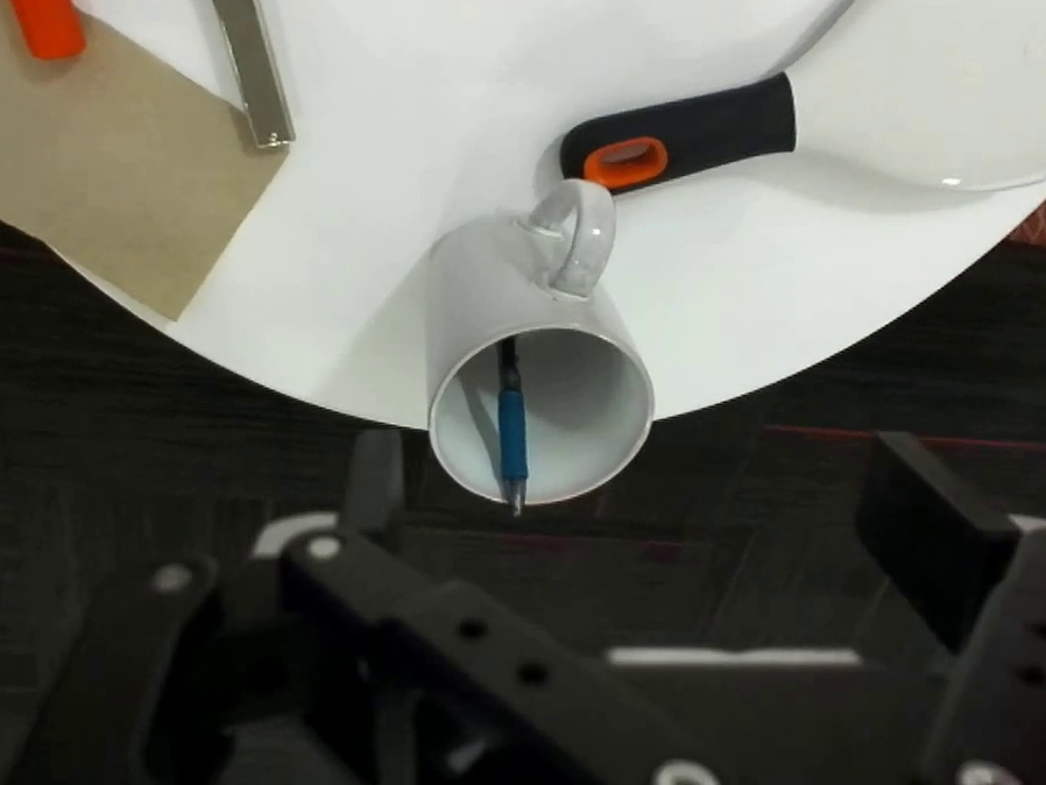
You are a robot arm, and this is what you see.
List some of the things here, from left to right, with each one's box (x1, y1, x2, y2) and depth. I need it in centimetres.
1. white mug: [427, 179, 653, 504], 37.7 cm
2. blue pen: [497, 337, 529, 516], 34.9 cm

